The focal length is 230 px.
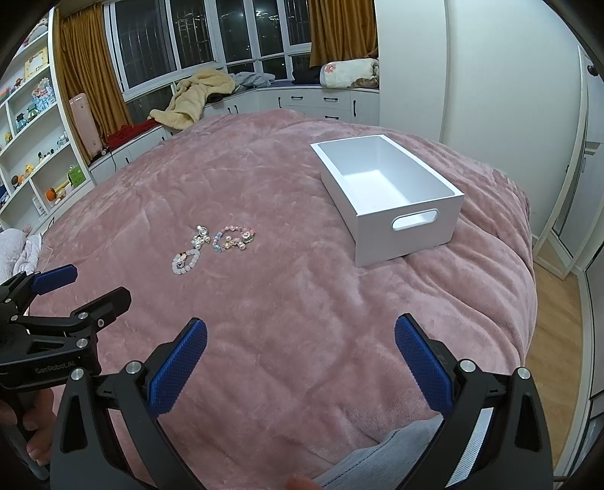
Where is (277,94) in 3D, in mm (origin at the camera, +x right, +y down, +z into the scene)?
(-239, -1491, 1845)

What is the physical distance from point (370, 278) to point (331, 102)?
1787 millimetres

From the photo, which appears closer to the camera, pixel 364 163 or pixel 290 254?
pixel 290 254

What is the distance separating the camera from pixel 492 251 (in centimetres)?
29.3

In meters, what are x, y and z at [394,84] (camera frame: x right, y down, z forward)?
(0.504, -0.909, 0.949)

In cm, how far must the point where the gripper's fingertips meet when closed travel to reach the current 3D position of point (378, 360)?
14.8

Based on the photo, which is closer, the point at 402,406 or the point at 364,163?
the point at 402,406

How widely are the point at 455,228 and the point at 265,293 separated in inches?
13.84

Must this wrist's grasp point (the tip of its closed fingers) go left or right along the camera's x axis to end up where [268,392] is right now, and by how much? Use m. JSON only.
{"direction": "left", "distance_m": 0.041}

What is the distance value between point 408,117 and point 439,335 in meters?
1.257

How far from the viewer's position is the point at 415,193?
1.352 feet

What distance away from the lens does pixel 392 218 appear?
0.965 ft

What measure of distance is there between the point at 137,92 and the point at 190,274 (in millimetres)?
2360

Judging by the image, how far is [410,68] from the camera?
82.7 centimetres

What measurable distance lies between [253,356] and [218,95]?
222.7 cm

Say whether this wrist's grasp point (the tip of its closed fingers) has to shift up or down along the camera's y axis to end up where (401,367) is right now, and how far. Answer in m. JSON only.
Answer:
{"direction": "down", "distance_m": 0.087}

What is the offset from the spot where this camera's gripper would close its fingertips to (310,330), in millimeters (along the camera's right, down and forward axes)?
(9, 65, 153)

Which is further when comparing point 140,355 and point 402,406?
point 140,355

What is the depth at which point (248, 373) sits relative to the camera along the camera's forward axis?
25.4 centimetres

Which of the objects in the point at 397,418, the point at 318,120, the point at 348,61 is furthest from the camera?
the point at 348,61

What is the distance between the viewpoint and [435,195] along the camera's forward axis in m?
0.348

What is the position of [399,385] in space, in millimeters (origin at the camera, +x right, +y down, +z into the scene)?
(100, 140, 194)

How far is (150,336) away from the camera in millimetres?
309

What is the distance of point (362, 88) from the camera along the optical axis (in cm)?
135.2

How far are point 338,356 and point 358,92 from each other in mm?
1768

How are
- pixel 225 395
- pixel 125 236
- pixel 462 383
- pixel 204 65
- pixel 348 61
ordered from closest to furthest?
pixel 462 383
pixel 225 395
pixel 125 236
pixel 348 61
pixel 204 65

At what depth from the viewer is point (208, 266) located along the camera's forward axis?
0.397m
